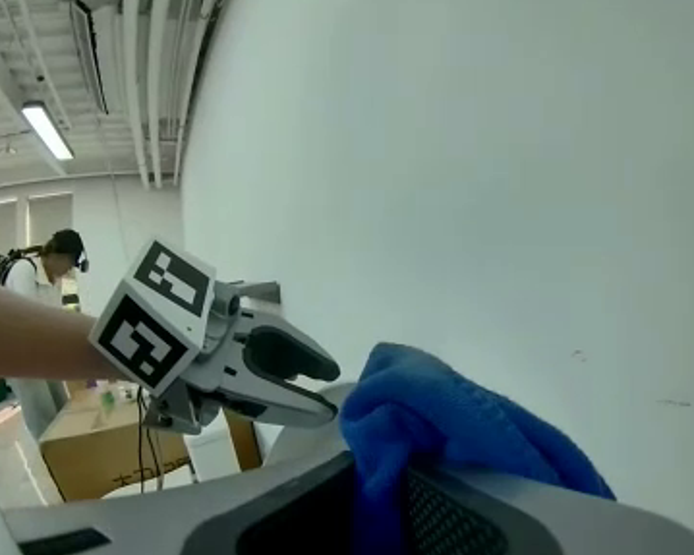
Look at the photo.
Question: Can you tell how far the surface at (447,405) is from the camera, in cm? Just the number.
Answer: 9.0

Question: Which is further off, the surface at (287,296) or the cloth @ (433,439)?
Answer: surface at (287,296)

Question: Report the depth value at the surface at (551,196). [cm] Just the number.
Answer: 17.2

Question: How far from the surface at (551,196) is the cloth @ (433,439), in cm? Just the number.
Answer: 17.9

